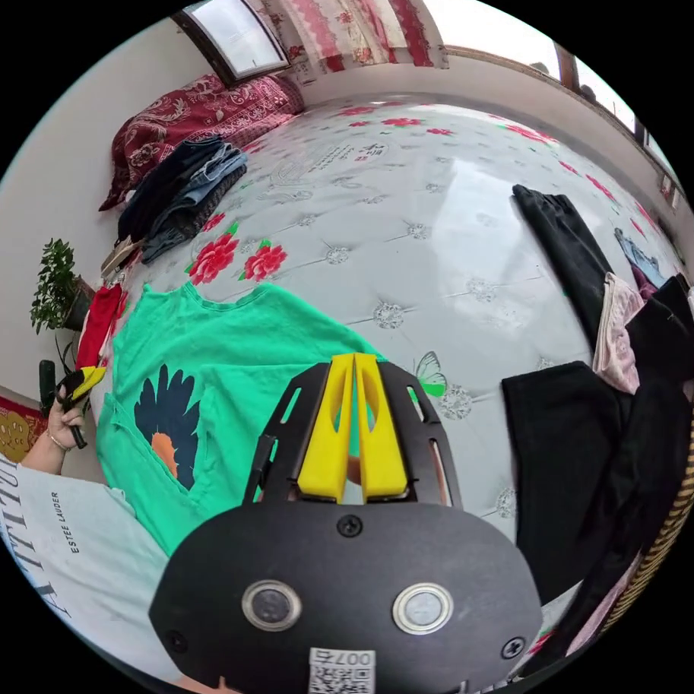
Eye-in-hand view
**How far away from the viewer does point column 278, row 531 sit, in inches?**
roughly 1.5 in

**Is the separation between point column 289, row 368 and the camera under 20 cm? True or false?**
false

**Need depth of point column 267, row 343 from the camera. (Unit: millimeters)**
roughly 285 mm

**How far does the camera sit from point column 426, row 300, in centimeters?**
roughly 26.2 cm

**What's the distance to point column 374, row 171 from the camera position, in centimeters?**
roughly 41.3 cm

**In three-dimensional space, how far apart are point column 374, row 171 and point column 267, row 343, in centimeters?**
roughly 46.6 cm

